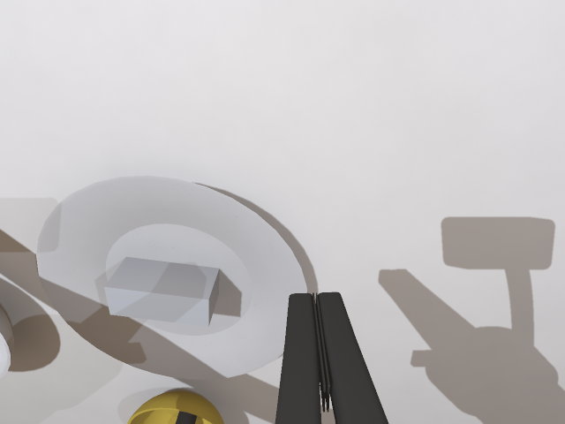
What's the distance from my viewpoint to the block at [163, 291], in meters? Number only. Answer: 0.267
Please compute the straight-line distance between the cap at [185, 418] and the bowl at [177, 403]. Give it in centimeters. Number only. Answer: 6.1
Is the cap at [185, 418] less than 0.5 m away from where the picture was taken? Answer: Yes.
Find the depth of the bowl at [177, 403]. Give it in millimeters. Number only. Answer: 361
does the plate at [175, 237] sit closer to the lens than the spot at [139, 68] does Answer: No.
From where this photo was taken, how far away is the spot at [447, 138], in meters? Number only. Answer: 0.231
